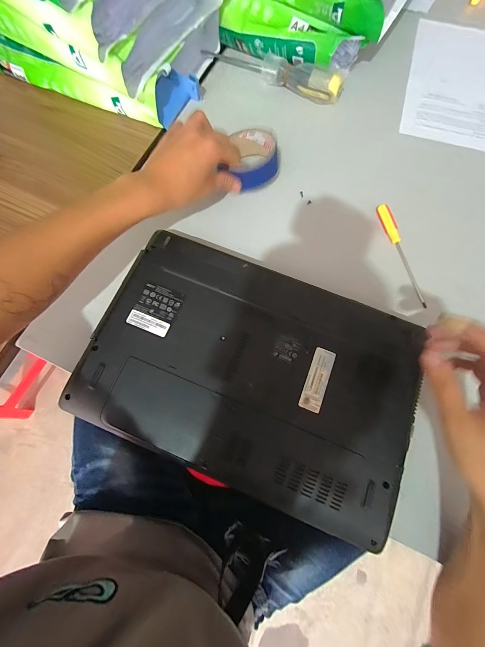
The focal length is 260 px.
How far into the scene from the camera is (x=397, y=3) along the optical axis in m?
0.43

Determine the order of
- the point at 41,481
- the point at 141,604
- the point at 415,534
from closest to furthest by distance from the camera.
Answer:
the point at 141,604 → the point at 415,534 → the point at 41,481

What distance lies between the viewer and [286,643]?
844mm

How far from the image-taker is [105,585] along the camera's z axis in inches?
8.61

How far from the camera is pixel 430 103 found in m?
0.44

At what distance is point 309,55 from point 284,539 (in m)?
0.80

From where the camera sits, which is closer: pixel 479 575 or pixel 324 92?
pixel 479 575

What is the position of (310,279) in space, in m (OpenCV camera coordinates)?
(0.094, -0.061, 0.353)

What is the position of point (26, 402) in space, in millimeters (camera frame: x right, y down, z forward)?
(-903, 329, 1071)

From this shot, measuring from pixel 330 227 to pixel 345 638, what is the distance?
52.52 inches

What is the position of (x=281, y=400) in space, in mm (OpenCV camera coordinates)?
(42, 84, 279)

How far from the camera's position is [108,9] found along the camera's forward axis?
318mm

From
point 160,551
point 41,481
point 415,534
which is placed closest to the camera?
point 415,534

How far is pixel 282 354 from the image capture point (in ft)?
0.95

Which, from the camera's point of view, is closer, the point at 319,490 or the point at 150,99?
the point at 319,490

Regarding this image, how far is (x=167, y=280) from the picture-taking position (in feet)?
1.03

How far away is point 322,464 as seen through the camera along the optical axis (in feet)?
0.86

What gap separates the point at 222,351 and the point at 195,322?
4.7cm

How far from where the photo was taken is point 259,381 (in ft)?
0.93

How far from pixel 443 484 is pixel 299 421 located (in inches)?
7.13

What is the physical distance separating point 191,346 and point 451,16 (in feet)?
2.77

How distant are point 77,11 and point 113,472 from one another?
63.3 centimetres

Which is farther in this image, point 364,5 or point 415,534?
point 364,5
